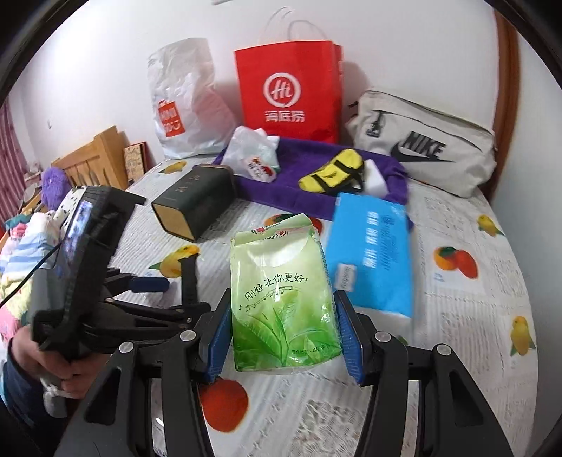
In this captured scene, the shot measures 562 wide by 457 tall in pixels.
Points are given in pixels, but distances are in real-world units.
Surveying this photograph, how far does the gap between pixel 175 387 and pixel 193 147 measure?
1.841 feet

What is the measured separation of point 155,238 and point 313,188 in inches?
10.51

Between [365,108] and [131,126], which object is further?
[131,126]

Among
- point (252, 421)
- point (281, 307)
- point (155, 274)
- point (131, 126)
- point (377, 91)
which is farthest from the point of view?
point (131, 126)

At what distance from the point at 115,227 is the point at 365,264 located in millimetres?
190

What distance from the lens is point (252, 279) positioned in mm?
105

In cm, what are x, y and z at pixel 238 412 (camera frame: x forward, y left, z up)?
(14.1, 4.1, -15.1)

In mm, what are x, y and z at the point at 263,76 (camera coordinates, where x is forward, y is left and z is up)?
(385, 49, 367)

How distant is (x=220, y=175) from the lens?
1.026 feet

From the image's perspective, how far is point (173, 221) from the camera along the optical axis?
0.284 metres

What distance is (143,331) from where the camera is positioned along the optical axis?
0.112 m

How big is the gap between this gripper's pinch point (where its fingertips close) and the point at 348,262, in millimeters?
78

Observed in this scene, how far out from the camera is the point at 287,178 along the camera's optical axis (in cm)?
39.6

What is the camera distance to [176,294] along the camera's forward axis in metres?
0.233

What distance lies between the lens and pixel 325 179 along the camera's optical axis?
32.9cm

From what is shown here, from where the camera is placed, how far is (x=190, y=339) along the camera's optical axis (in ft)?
0.236

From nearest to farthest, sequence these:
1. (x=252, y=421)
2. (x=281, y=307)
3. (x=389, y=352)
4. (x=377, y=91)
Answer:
(x=389, y=352) → (x=281, y=307) → (x=252, y=421) → (x=377, y=91)

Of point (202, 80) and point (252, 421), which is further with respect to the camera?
point (202, 80)

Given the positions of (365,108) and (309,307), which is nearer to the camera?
(309,307)

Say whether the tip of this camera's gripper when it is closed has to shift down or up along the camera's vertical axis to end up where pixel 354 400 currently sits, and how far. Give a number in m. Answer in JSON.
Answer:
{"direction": "down", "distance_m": 0.104}

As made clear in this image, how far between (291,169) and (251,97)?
0.220 metres

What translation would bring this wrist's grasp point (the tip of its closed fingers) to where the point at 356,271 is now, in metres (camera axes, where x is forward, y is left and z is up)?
(0.046, -0.059, 0.010)

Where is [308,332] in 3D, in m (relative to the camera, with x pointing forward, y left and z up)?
(0.093, -0.010, -0.043)

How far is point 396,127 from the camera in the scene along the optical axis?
0.359 m

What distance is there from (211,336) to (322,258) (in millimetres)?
67

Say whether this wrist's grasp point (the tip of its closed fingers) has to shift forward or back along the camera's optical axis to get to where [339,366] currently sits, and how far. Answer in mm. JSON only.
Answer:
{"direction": "forward", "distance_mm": 39}

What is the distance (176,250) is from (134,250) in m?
0.087
